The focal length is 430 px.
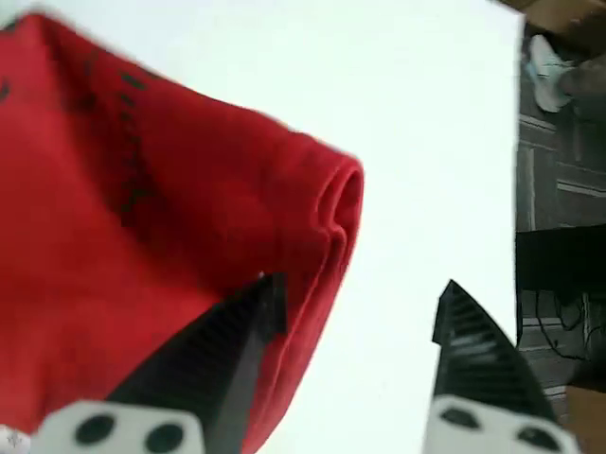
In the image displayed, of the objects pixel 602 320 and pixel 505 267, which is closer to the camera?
pixel 505 267

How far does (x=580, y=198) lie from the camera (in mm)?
1735

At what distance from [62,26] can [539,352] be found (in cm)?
168.9

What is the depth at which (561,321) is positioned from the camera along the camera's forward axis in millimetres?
1560

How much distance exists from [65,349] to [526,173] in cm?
170.8

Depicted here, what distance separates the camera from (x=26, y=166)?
0.21 meters

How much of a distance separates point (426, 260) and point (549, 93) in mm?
1676

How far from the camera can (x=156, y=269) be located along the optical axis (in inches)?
8.76

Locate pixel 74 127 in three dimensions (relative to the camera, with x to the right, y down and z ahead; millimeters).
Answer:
(-111, -47, 214)

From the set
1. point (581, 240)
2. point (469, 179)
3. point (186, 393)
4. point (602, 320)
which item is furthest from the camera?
point (602, 320)

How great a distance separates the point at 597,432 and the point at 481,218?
1.55 metres

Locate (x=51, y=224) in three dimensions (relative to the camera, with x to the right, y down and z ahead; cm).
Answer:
(-11.9, 0.2, 20.9)

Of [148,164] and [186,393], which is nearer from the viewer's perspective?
[186,393]

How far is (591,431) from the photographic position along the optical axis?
145.8cm

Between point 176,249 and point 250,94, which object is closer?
point 176,249

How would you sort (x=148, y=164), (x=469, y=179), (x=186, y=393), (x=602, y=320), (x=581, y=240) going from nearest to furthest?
(x=186, y=393), (x=148, y=164), (x=469, y=179), (x=581, y=240), (x=602, y=320)

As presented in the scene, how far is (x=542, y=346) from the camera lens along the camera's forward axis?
4.937 ft

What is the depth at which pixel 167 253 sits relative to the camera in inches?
8.70

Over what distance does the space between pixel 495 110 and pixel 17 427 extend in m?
0.40

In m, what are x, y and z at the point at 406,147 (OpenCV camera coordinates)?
(0.083, -0.057, 0.328)

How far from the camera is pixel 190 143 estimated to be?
0.617 ft

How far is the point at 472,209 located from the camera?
35.5cm

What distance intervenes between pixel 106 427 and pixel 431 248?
29.5cm
